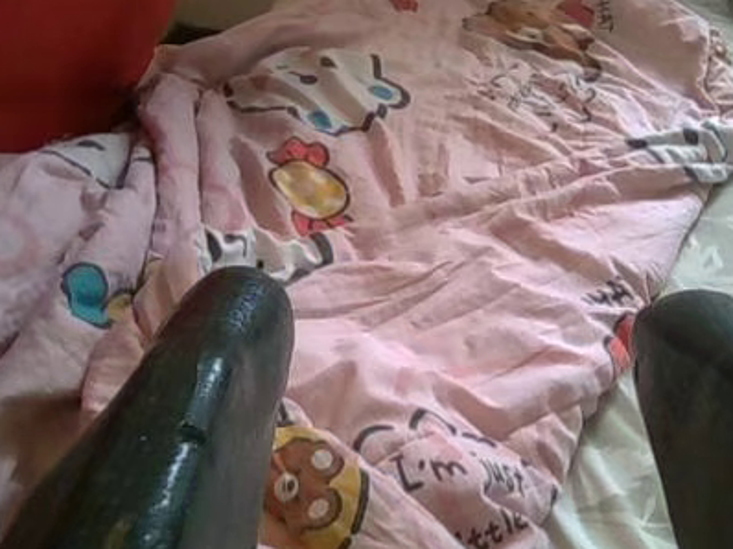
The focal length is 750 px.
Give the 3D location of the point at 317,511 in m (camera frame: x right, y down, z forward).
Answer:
(-0.022, 0.109, 0.342)

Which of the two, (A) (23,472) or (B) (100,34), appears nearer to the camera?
(A) (23,472)

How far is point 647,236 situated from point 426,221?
0.201m

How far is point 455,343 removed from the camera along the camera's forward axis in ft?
1.629

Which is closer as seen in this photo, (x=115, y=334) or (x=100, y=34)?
(x=115, y=334)

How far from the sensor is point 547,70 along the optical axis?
931 millimetres

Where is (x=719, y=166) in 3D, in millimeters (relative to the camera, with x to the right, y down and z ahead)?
(379, -116, 779)

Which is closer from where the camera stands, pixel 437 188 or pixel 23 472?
pixel 23 472

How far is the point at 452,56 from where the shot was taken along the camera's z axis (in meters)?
0.927

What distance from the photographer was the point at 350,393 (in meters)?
0.399

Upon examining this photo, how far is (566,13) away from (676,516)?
1109 mm

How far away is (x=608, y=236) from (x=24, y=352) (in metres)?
0.457

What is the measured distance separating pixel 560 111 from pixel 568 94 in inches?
1.80

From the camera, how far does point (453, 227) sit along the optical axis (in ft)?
2.016

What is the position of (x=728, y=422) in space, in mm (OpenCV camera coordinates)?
(37, 15, 74)

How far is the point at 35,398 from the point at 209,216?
0.695 feet

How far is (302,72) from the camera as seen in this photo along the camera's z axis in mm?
816

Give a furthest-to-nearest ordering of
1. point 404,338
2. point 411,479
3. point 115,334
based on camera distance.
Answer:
1. point 404,338
2. point 115,334
3. point 411,479

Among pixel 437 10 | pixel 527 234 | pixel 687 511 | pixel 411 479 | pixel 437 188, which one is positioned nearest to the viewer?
pixel 687 511

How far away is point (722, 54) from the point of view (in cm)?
97.4

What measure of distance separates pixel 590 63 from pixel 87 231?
0.735 metres

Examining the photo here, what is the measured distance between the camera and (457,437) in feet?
1.298

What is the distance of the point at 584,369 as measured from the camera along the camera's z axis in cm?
47.8
